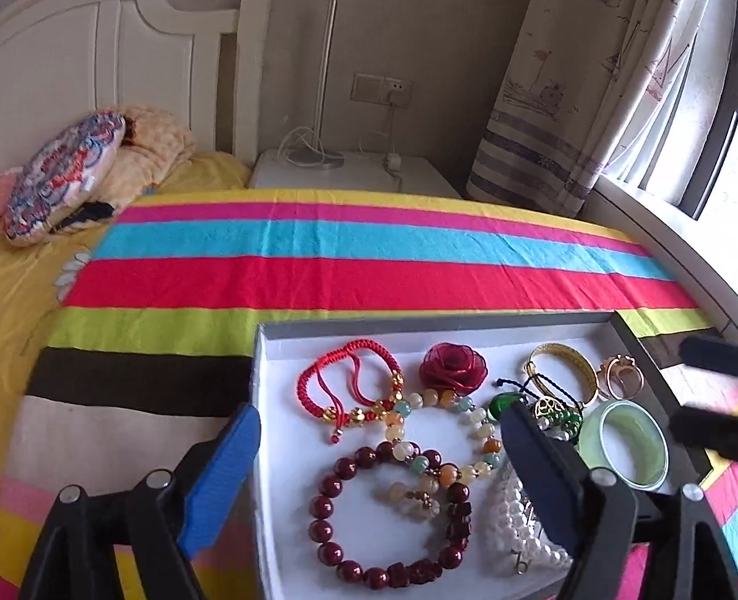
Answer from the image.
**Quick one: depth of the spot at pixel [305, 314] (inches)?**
9.7 inches

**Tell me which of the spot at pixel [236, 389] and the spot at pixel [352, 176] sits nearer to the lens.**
The spot at pixel [236, 389]

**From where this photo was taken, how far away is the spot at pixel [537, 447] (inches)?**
3.3 inches

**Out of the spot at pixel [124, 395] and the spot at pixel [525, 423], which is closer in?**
The spot at pixel [525, 423]

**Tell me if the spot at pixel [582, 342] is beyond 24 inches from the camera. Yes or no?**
No

